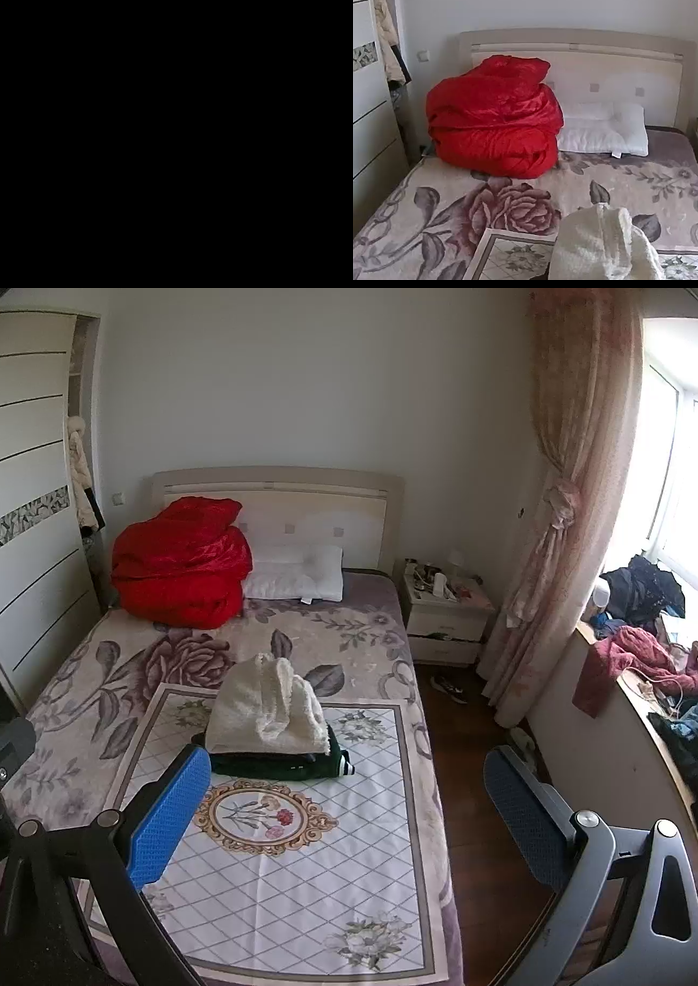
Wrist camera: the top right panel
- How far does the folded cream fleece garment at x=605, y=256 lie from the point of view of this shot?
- roughly 0.77 m
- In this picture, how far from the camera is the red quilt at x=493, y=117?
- roughly 1.47 m
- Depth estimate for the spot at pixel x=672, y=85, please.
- roughly 2.06 m
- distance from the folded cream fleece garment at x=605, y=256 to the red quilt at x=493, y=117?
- roughly 0.89 m
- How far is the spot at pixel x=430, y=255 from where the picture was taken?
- roughly 0.97 m
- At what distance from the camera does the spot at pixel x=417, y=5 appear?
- roughly 2.40 m
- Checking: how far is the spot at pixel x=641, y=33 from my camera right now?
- roughly 2.05 m
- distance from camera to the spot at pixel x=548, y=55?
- roughly 2.18 m
